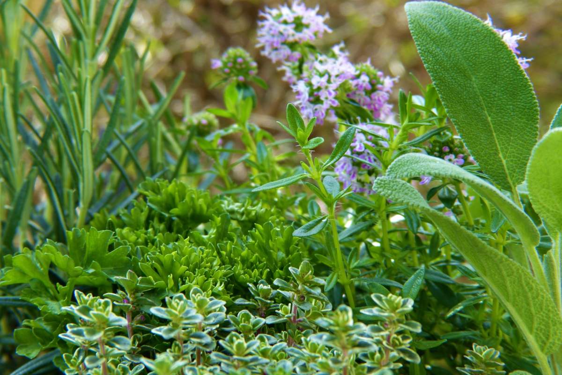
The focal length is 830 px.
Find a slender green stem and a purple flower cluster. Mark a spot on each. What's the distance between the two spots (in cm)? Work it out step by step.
Slender green stem: at (334, 231), depth ≈ 24.2 cm
Purple flower cluster: at (322, 84), depth ≈ 27.8 cm
Difference in the image plane ≈ 4.8 cm
Depth difference = 27.8 − 24.2 = 3.6 cm
Total distance = √(difference in the image plane² + depth difference²) = √(4.8² + 3.6²) = 6.0 cm
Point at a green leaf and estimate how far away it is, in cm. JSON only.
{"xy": [469, 179], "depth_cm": 20.7}
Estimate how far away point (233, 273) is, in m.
0.251
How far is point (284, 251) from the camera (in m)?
0.257
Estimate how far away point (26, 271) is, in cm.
24.7
